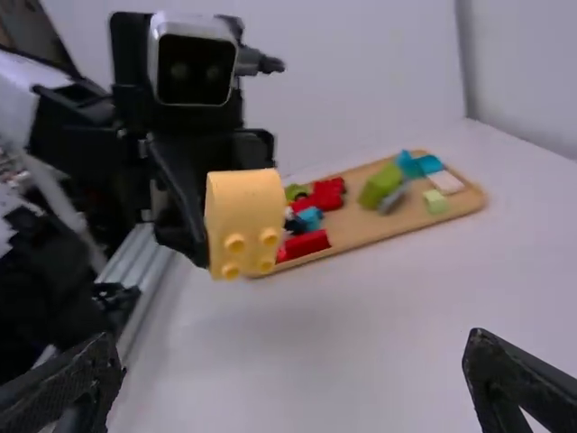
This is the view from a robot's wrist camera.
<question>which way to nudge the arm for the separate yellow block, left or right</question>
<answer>left</answer>
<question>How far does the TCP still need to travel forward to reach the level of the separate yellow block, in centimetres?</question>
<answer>6.9</answer>
